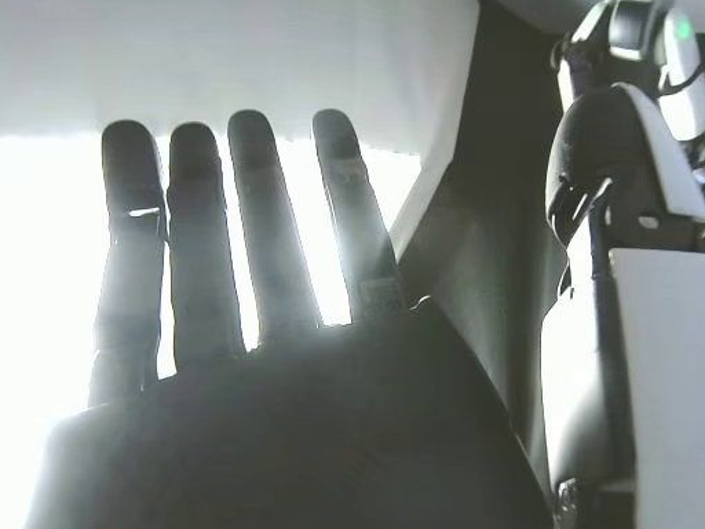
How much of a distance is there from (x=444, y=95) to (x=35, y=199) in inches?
22.28

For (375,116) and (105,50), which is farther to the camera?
(375,116)

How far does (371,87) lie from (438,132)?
0.534ft

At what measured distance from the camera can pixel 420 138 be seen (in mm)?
694

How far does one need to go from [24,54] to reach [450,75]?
1.835 feet

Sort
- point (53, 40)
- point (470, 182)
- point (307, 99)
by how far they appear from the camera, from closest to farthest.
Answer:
point (53, 40) → point (307, 99) → point (470, 182)

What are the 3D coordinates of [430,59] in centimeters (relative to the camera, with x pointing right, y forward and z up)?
(11.8, 66.2, 31.1)

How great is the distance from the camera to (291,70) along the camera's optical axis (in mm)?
525

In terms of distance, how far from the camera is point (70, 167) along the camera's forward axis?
0.412 m

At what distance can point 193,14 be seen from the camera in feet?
1.447

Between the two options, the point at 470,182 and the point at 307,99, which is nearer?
the point at 307,99

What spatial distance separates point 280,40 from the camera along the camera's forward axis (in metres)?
0.506

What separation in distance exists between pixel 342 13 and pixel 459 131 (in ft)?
0.981

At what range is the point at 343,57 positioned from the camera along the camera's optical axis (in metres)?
0.564

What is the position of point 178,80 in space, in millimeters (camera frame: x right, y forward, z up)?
(-174, 450, 184)

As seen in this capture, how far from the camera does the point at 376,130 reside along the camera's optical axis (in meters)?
0.631

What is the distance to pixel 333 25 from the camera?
54.3 cm

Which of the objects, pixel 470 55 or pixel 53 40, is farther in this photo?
pixel 470 55

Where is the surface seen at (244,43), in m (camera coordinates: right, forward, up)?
(-0.116, 0.482, 0.238)

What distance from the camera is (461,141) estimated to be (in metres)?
0.766

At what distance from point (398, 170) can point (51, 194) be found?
1.473 ft

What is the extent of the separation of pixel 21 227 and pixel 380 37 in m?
0.472

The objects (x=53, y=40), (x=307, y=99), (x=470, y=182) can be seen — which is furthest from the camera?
(x=470, y=182)
